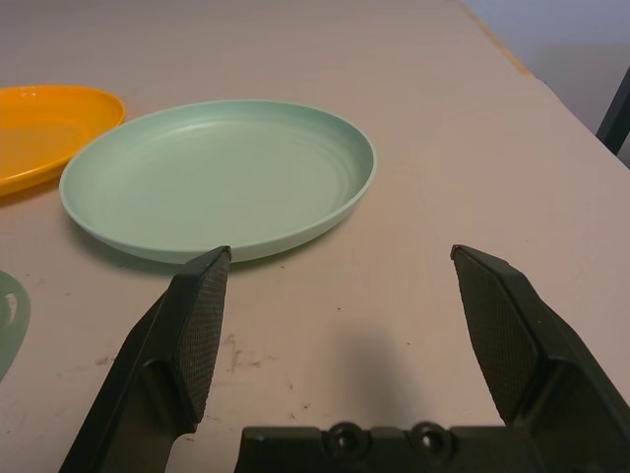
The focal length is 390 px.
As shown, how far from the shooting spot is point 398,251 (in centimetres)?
19.9

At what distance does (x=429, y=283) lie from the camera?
0.604ft

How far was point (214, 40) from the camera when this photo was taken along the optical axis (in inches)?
19.95

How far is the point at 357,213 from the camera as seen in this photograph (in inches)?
8.74

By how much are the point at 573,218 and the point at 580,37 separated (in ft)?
2.387

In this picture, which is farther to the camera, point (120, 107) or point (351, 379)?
point (120, 107)

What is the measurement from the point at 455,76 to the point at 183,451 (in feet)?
1.285

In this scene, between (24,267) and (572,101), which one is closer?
(24,267)

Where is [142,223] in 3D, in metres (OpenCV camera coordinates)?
(-0.092, -0.007, 0.210)

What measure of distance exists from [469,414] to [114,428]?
0.120 metres

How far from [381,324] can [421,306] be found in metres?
0.021

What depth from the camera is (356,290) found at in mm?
183

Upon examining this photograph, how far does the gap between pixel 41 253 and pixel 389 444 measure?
223mm

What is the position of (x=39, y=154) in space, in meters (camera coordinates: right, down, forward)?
(-0.199, -0.060, 0.282)

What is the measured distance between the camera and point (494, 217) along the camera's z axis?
21.8cm

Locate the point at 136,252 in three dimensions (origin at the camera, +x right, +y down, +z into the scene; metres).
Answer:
(-0.080, 0.008, 0.178)

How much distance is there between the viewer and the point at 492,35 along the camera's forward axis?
0.496 meters

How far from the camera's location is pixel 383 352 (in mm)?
158

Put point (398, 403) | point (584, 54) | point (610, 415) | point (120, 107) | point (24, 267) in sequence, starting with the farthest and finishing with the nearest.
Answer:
point (584, 54), point (120, 107), point (24, 267), point (398, 403), point (610, 415)

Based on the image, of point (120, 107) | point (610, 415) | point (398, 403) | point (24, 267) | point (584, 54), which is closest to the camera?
point (610, 415)

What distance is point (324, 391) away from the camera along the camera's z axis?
0.146m

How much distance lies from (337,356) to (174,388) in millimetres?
89

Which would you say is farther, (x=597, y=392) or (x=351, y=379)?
(x=351, y=379)
